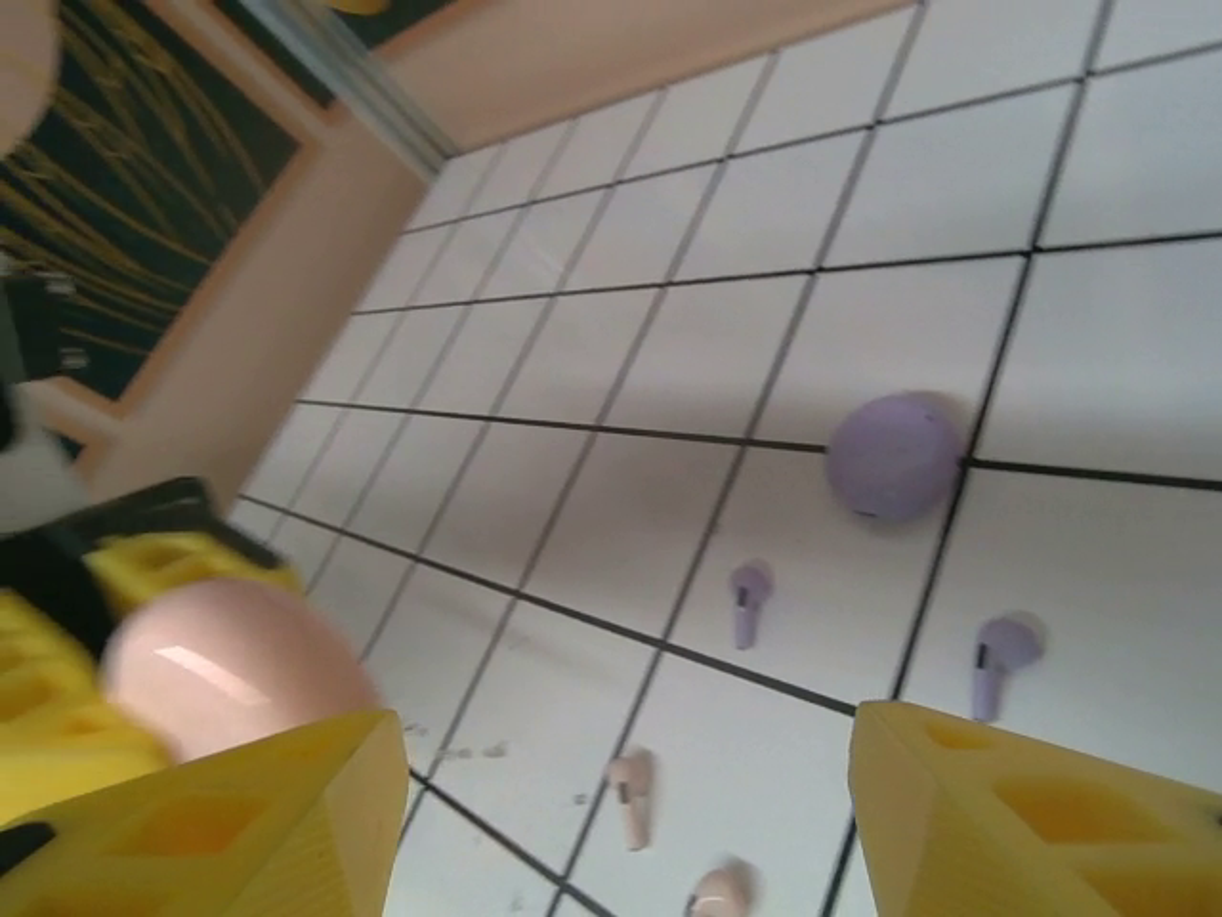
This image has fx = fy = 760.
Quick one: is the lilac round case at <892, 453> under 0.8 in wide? No
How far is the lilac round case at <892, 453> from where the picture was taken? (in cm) 27.8 cm
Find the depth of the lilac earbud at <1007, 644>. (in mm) 235 mm
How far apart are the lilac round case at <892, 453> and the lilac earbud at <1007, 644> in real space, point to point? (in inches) 3.0 in
